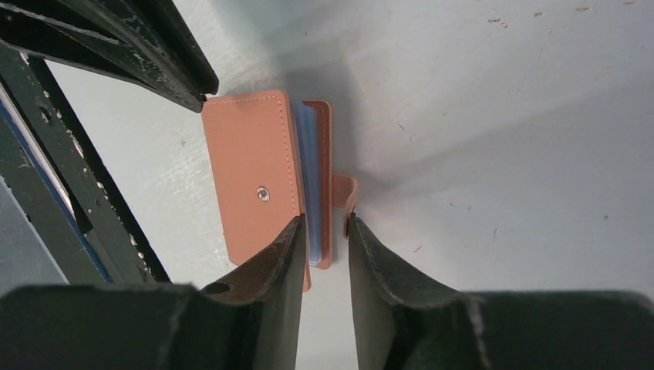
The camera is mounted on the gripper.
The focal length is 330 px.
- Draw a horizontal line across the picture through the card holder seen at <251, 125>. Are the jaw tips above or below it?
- below
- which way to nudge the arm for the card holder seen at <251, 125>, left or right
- left
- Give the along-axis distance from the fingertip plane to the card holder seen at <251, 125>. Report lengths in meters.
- about 0.05 m
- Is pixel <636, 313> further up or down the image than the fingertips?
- down
